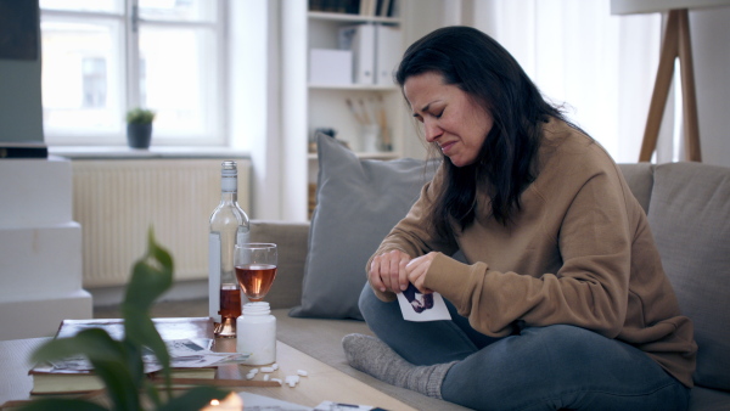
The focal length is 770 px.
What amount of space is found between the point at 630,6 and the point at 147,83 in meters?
2.73

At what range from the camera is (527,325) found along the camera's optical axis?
142 centimetres

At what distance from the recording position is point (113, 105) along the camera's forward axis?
165 inches

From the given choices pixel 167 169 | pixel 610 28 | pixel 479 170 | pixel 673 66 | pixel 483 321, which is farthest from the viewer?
pixel 167 169

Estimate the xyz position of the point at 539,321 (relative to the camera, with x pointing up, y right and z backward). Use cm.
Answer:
(-20, 31, -136)

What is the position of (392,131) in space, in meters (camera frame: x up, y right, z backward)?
(0.40, 0.15, -4.19)

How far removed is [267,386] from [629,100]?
236 centimetres

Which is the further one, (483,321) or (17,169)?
(17,169)

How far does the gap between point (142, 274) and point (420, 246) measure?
131cm

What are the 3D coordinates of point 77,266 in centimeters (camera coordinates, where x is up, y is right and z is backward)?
(-23, -110, -295)

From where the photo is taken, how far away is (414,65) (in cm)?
160

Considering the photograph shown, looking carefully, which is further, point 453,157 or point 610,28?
point 610,28

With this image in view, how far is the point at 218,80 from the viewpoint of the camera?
441 cm

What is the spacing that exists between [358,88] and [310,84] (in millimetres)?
313

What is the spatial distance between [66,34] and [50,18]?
11 cm

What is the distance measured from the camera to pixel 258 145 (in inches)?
162

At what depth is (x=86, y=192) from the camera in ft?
12.4

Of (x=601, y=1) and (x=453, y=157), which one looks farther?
(x=601, y=1)

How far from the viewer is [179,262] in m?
3.97

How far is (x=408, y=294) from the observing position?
4.98ft

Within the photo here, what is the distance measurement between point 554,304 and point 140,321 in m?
0.96

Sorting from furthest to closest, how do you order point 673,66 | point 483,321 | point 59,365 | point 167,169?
1. point 167,169
2. point 673,66
3. point 483,321
4. point 59,365

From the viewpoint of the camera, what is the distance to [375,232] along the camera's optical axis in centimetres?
205
